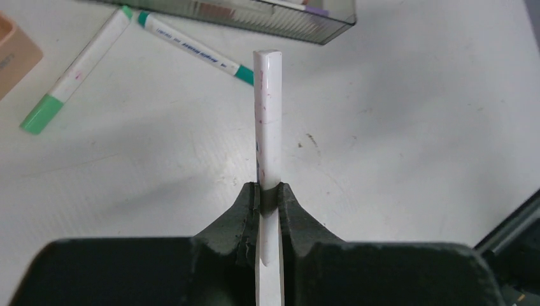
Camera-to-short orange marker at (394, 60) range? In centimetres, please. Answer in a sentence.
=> This photo doesn't show any short orange marker.
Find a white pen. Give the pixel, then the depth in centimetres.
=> (267, 115), 12 cm
